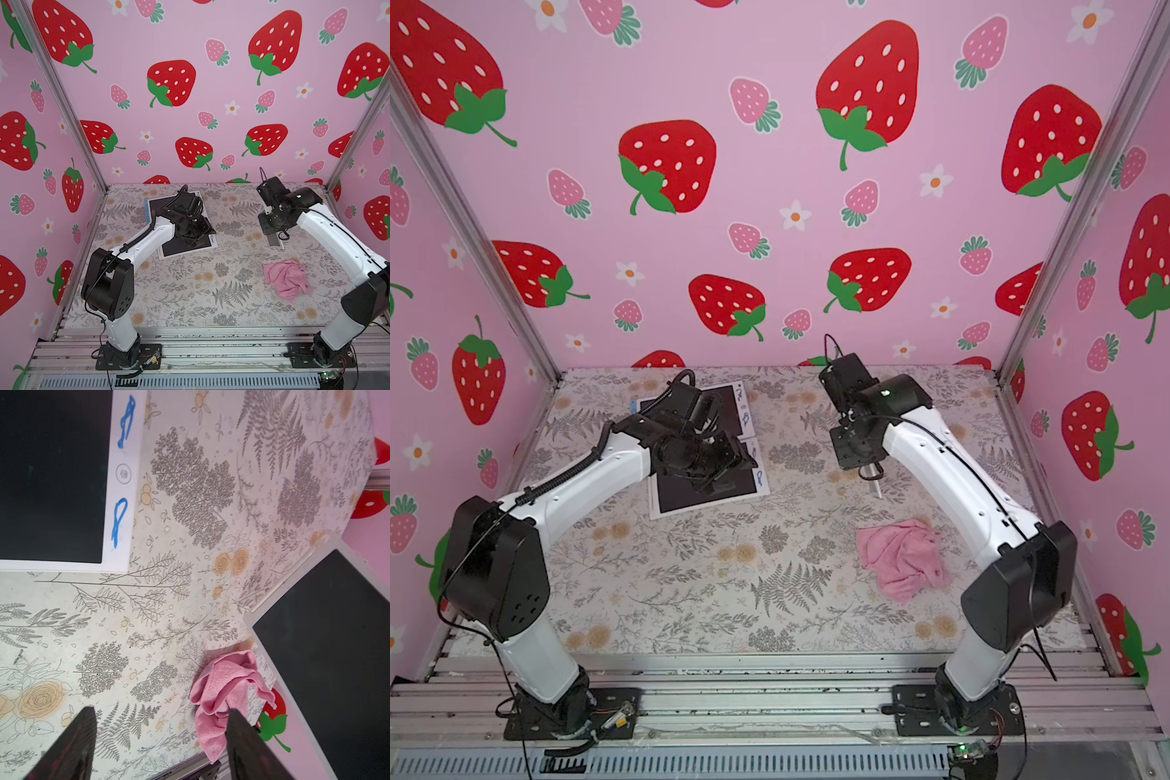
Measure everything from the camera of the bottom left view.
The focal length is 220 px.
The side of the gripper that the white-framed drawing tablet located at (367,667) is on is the right.
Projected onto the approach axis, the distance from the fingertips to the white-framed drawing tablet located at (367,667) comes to 98 millimetres.
